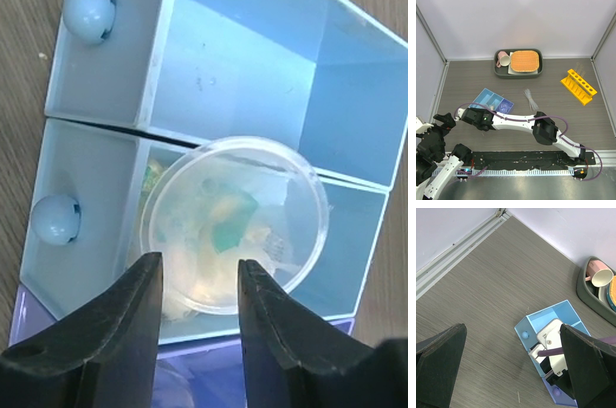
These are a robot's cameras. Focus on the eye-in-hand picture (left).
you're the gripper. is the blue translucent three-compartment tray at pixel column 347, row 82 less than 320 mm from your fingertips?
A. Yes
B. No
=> A
